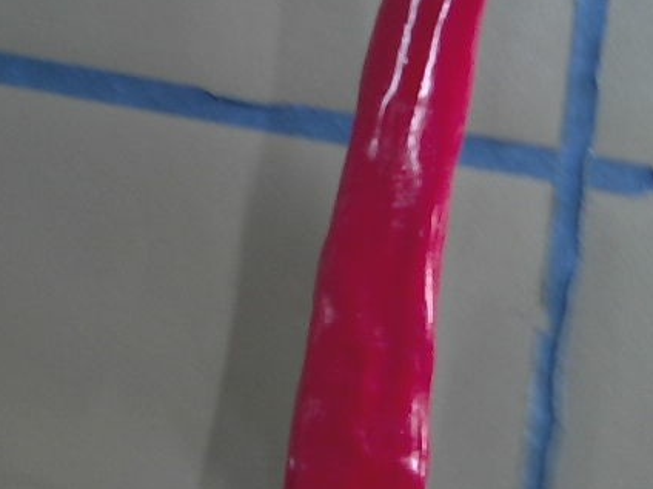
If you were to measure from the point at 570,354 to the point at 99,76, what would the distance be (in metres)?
0.16

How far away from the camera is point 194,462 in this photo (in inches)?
8.10

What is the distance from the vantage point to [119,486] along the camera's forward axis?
0.674ft

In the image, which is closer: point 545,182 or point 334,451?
point 334,451

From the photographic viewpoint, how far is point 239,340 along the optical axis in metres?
0.21

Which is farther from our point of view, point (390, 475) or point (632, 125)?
point (632, 125)

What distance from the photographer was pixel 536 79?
8.51 inches

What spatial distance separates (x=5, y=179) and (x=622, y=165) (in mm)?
184

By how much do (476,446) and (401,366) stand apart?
2.32 inches

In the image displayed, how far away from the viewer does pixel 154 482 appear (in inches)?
8.09

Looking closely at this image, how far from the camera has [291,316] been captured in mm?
208

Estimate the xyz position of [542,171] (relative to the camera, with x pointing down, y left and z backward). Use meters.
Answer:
(-0.022, -0.063, -0.214)

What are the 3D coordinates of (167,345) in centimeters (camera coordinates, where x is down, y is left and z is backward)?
(2.9, 4.6, -20.8)

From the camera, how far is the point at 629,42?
0.22 meters

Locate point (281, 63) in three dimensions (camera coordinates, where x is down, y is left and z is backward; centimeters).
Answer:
(-5.5, 1.4, -21.5)

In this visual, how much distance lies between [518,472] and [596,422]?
0.03 meters

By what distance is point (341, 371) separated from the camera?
16.1cm

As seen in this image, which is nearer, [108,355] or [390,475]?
[390,475]

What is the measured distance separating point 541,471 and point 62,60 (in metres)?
0.18

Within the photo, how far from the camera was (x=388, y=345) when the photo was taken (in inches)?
6.38

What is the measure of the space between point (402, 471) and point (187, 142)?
113 millimetres
